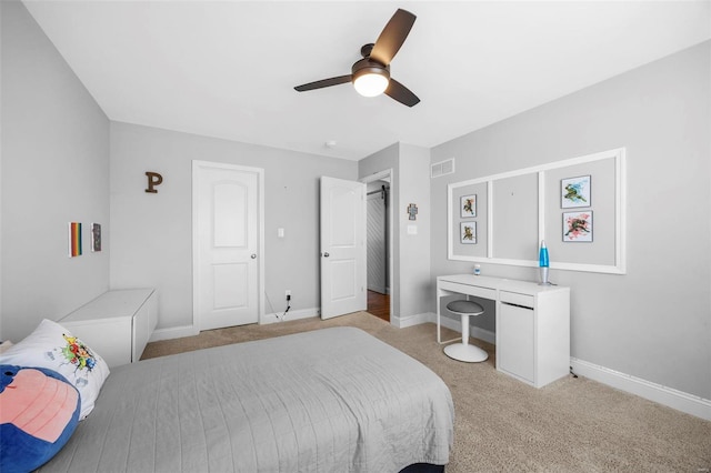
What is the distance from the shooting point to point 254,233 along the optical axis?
12.6ft

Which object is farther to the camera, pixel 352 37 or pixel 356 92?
pixel 356 92

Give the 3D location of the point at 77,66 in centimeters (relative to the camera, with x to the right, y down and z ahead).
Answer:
(-210, -129, 214)

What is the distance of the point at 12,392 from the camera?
2.69 feet

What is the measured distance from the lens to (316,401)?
3.78ft

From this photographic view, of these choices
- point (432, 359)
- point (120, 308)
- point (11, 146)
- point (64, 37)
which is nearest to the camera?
point (11, 146)

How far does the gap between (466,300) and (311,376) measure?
233 cm

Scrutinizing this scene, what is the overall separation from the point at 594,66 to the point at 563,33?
0.58 metres

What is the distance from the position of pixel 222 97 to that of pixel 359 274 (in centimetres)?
296

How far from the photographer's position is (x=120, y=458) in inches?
33.8

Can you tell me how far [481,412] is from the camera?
1945mm

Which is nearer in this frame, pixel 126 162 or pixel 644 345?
pixel 644 345

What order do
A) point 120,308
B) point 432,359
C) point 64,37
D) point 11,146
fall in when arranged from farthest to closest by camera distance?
point 432,359
point 120,308
point 64,37
point 11,146

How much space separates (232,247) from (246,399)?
2.87 metres

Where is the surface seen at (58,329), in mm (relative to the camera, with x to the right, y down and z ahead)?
(-1349, 421, 1283)

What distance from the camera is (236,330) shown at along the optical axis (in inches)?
142

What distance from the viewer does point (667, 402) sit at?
6.55 ft

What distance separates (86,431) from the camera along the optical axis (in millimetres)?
963

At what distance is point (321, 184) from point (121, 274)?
8.50 feet

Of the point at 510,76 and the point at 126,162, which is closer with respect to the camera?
the point at 510,76

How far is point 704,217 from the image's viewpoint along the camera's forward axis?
6.16 ft

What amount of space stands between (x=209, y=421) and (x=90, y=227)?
8.30ft

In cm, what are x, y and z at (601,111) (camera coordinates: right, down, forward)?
(203, -103, 234)
